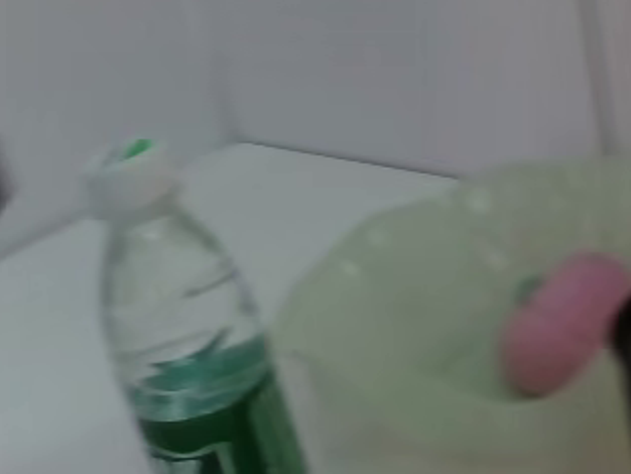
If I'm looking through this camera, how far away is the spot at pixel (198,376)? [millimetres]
~439 mm.
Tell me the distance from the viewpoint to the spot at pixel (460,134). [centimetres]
~78.0 cm.
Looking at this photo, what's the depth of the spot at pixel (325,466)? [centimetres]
~54.1 cm.
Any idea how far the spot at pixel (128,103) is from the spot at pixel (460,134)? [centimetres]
~29.8 cm.
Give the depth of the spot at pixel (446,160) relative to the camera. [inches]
~31.6 in.
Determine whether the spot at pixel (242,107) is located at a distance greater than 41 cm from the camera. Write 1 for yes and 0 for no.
1
